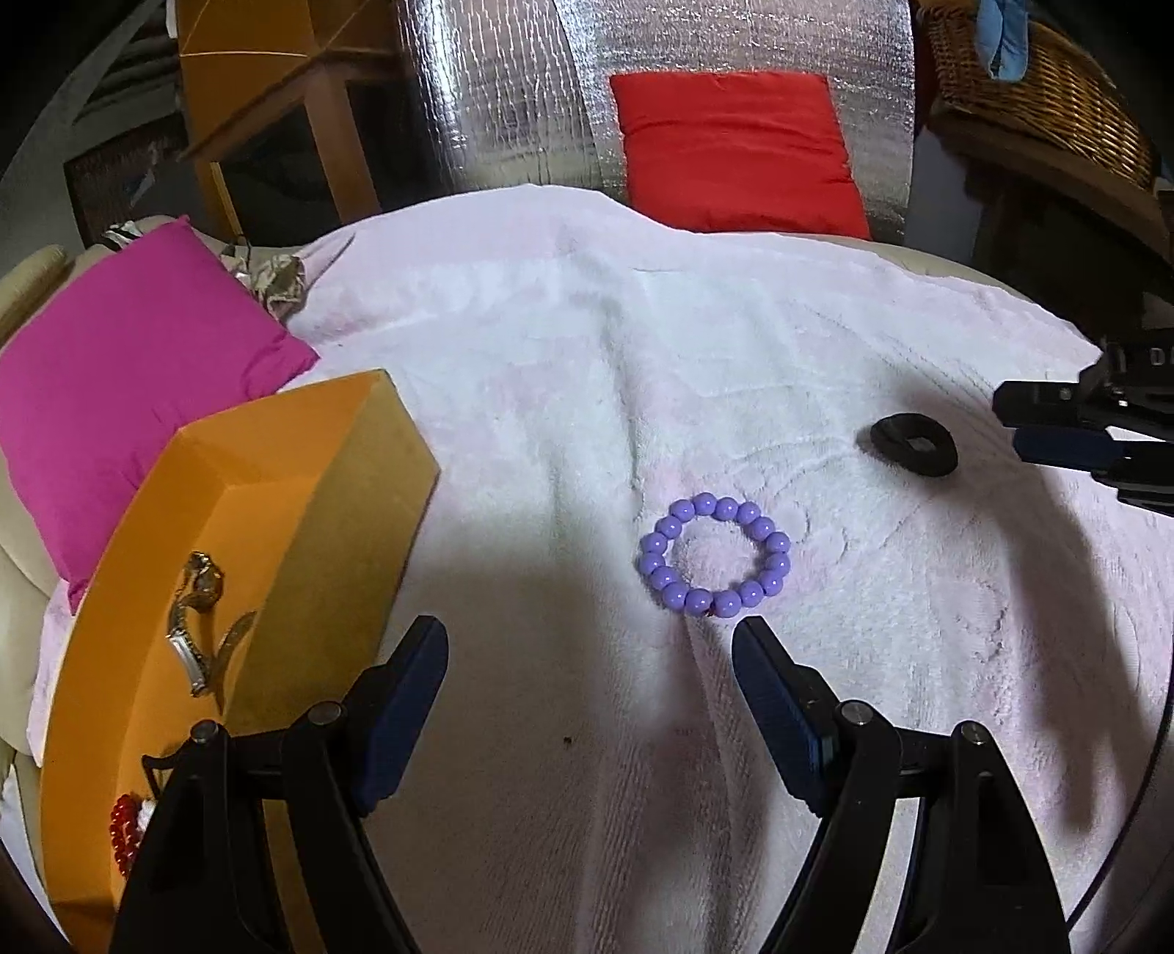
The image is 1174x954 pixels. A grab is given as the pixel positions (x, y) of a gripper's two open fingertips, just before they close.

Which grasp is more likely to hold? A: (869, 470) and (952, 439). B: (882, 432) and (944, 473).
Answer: A

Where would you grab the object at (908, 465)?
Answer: [[854, 421], [969, 484]]

